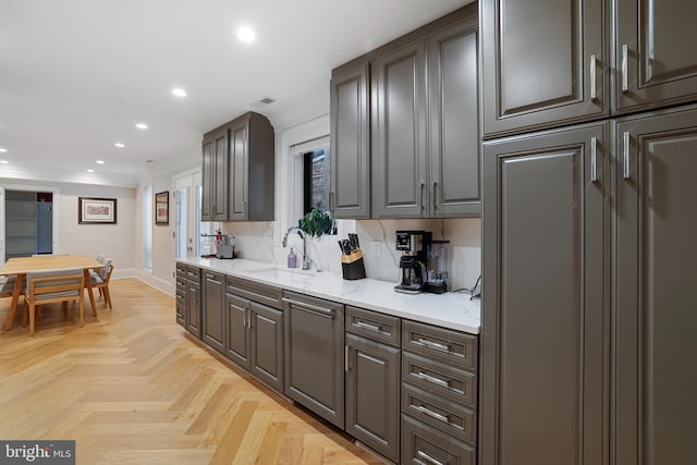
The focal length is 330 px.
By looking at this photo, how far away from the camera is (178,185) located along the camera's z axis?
5.85 metres

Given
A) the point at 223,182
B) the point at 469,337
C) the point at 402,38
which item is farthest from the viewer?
the point at 223,182

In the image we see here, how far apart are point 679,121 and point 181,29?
252cm

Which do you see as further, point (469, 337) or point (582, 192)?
point (469, 337)

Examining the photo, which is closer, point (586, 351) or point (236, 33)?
point (586, 351)

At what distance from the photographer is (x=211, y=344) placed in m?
3.27

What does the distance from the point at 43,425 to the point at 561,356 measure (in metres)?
3.03

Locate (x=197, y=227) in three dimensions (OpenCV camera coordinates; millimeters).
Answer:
(-2468, -89, 5336)

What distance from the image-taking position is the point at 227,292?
3.00 meters

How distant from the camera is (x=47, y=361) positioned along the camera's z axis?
3.15m

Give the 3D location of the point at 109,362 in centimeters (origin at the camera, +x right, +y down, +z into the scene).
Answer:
(-230, 125, 314)

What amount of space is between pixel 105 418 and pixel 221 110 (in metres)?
2.90

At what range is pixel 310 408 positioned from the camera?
7.07 ft

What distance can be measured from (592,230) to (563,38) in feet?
2.32

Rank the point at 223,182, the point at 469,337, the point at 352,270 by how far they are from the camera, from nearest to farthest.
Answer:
the point at 469,337
the point at 352,270
the point at 223,182

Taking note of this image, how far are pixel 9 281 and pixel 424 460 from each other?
565cm

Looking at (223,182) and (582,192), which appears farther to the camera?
(223,182)

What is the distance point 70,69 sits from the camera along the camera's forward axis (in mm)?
2588

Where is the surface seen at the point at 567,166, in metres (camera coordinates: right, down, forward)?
(0.80, -0.24, 1.19)

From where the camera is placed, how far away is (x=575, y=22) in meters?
1.17

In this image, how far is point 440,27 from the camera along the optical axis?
1.89 meters

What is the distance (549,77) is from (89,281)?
19.0 ft

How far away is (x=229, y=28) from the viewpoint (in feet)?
6.77
